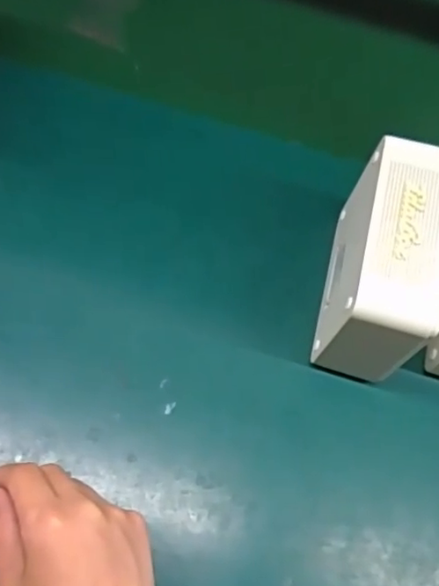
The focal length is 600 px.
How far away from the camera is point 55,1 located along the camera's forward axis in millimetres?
577

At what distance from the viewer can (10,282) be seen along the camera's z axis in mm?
543

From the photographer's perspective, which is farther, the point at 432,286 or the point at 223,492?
the point at 223,492

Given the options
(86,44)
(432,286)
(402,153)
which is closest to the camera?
(432,286)

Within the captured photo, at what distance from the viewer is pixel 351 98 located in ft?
2.119

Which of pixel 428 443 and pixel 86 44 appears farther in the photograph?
pixel 86 44

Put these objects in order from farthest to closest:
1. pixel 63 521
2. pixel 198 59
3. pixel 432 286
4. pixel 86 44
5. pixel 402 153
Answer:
pixel 198 59 > pixel 86 44 > pixel 402 153 > pixel 432 286 > pixel 63 521

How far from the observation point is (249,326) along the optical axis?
0.478 m

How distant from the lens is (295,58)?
638mm

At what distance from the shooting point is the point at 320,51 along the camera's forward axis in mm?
639

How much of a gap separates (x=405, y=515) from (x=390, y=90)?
0.423m

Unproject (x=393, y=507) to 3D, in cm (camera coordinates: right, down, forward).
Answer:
(12.3, 15.3, 41.4)

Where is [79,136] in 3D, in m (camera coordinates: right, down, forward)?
(-0.123, -0.133, 0.537)

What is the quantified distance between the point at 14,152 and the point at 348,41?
13.68 inches

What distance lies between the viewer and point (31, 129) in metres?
0.526

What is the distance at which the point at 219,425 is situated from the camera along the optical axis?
1.494ft

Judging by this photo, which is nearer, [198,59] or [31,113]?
[31,113]

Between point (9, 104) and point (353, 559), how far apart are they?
1.496 feet

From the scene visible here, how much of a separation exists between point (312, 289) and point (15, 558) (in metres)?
0.299

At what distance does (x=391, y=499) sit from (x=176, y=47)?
466 millimetres

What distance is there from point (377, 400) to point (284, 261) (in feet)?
0.454

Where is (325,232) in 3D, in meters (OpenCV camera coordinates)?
(0.086, -0.046, 0.504)

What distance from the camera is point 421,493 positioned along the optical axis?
42.0 cm
